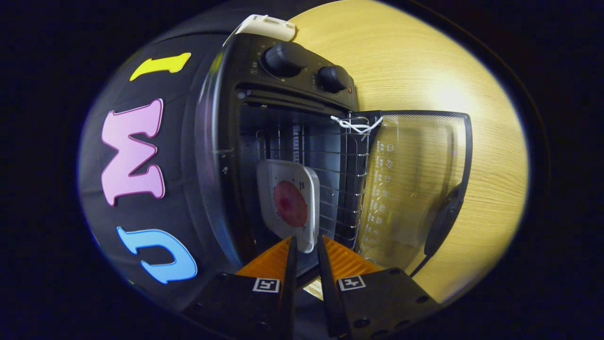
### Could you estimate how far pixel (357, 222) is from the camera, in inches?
9 inches

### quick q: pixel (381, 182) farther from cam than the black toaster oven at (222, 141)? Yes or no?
yes

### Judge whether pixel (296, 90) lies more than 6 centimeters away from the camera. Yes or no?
yes

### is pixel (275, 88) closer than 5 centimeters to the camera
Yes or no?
no

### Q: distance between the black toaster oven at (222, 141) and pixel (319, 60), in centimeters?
15 centimeters

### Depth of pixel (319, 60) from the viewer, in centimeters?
13 centimeters

